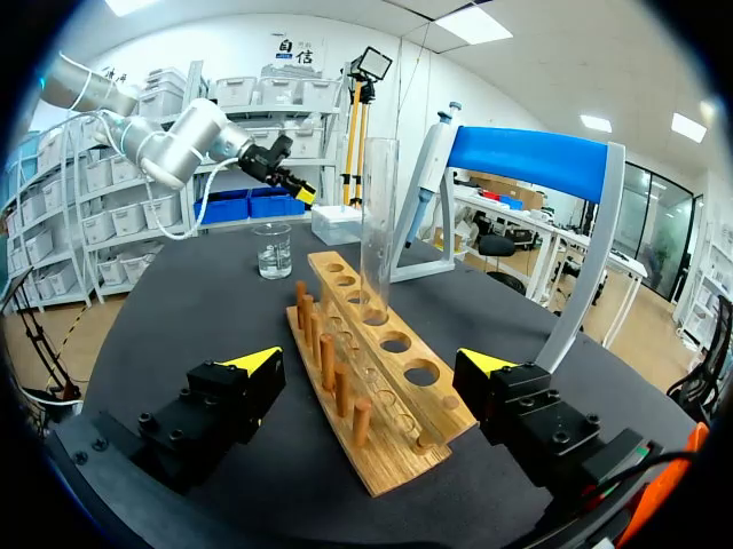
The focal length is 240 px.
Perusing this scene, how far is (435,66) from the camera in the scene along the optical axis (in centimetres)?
221.2

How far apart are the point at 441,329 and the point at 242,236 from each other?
546mm

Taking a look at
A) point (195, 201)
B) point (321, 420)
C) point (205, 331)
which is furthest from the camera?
point (195, 201)

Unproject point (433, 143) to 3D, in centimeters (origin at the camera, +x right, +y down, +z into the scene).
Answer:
(8.5, -17.0, 29.2)

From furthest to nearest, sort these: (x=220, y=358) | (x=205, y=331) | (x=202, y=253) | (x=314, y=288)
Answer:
(x=202, y=253) → (x=314, y=288) → (x=205, y=331) → (x=220, y=358)

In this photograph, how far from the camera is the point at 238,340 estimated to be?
250mm

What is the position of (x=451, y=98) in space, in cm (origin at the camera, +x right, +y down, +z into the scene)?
(107.2, -225.0, 251.6)

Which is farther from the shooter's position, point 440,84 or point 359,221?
point 440,84

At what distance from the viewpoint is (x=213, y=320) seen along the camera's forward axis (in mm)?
273

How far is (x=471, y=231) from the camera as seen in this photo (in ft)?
9.170

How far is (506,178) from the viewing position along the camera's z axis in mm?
3078

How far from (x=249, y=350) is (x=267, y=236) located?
187mm

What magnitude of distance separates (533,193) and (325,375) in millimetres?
3578

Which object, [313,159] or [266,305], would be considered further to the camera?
[313,159]

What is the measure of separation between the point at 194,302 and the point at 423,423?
0.363 meters

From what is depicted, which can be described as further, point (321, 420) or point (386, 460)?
point (321, 420)

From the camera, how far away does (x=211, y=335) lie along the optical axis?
0.247 m

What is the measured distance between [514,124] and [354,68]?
11.602ft

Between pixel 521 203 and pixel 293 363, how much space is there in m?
2.284

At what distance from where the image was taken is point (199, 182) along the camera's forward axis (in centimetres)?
163.1

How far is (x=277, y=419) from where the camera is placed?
169 mm

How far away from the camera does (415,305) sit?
35.1cm

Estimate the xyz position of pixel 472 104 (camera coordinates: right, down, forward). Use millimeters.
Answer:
(1461, -2357, 2686)
